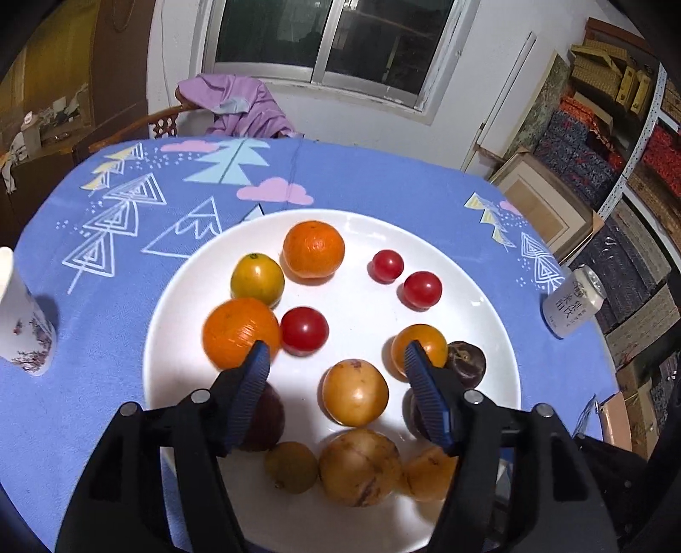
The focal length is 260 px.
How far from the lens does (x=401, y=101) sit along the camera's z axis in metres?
1.087

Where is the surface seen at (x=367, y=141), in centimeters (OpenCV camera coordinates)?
(15.1, -67.6, 114.1)

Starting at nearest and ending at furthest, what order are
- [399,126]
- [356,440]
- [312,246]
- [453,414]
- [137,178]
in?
1. [453,414]
2. [356,440]
3. [312,246]
4. [137,178]
5. [399,126]

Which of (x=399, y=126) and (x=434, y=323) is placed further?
(x=399, y=126)

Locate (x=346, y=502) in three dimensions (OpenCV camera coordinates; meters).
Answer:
(0.005, 0.107, 0.092)

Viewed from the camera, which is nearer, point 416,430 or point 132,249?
point 416,430

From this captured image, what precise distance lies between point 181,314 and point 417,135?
1337mm

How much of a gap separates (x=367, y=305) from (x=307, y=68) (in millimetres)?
1263

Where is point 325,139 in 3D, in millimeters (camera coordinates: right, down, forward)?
(-53, -672, 1123)

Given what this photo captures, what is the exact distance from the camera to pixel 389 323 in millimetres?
203

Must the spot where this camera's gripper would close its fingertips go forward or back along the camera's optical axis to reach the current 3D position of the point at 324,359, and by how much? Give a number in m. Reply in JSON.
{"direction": "forward", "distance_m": 0.041}

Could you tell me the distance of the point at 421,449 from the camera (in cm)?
14.0

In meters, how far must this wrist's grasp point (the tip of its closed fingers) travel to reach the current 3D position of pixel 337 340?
0.054

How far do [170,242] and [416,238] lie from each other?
0.232 meters

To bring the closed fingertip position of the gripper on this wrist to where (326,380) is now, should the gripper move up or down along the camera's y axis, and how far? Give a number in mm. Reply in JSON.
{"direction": "down", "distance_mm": 22}

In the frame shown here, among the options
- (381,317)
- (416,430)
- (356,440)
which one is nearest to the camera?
(356,440)

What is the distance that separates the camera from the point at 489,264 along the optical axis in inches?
11.97

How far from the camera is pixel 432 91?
1.013 m

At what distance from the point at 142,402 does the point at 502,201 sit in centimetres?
62.4

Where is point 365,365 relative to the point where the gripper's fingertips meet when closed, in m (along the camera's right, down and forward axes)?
(0.017, 0.014, 0.013)

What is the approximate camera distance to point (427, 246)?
0.233 meters

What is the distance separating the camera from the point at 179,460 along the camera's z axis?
4.6 centimetres

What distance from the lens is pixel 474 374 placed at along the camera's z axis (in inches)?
6.25

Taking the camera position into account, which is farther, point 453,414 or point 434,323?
point 434,323

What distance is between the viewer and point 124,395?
11.8 centimetres

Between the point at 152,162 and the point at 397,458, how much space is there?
0.429 m

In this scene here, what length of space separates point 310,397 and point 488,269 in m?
0.273
